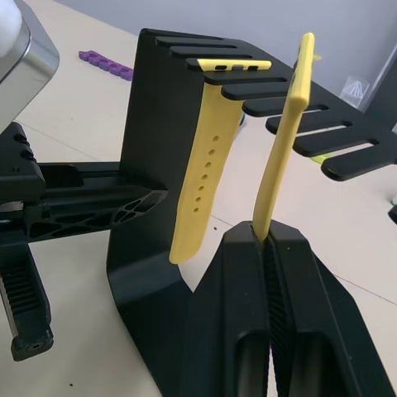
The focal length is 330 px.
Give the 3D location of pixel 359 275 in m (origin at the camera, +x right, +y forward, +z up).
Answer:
(0.155, 0.300, -0.074)

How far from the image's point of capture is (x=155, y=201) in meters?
0.181

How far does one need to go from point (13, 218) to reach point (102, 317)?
10.7cm

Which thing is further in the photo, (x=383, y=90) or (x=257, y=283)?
(x=383, y=90)

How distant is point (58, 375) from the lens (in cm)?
18.4

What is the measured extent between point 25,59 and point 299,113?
70mm

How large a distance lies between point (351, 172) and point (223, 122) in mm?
51

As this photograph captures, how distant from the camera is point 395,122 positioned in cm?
70.8

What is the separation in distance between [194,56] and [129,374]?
0.175m

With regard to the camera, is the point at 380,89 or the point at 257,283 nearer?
the point at 257,283

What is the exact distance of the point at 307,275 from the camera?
6.5cm

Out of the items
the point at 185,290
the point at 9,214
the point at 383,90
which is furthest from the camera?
the point at 383,90

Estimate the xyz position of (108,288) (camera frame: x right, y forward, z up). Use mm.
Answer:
(-62, 231, -62)

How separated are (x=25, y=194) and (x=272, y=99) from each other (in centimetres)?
9.5

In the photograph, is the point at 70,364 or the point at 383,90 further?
the point at 383,90

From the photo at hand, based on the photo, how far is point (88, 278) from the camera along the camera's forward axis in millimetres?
233

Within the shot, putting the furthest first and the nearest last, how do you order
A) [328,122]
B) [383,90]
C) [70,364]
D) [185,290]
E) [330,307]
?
1. [383,90]
2. [185,290]
3. [70,364]
4. [328,122]
5. [330,307]

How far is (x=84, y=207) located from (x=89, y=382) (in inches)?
4.15

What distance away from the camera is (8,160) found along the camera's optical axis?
123 mm

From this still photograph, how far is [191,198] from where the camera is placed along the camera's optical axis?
147mm

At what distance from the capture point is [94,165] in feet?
0.529

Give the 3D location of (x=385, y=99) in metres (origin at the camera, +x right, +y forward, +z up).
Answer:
(0.421, 0.697, 0.222)

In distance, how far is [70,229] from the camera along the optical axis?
0.498 ft
